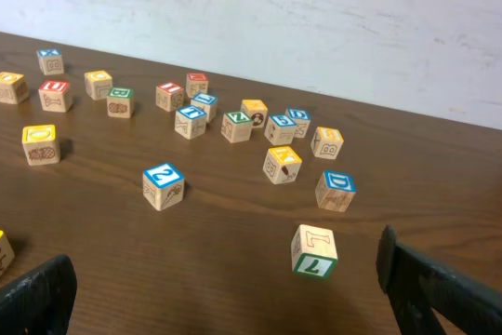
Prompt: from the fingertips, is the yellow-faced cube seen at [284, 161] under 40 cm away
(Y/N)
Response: Y

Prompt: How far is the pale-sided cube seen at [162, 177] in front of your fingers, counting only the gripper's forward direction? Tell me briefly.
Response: The pale-sided cube seen at [162, 177]: 18.3 cm.

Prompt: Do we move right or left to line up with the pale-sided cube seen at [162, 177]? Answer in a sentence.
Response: I'm going with left.

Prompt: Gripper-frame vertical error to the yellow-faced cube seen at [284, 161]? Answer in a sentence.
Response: It's 6.4 cm down.

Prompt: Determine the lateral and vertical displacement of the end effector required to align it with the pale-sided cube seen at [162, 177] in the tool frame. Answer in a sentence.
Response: Shift 5.8 cm left and 5.7 cm down.

